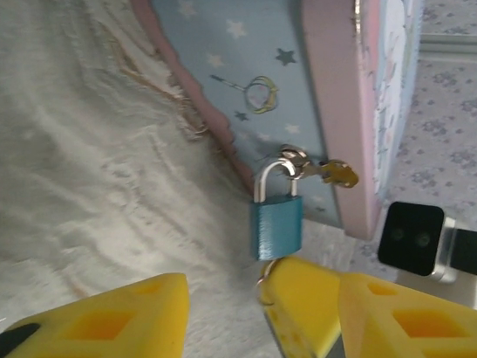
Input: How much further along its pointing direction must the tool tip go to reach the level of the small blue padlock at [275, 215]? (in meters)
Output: 0.05 meters
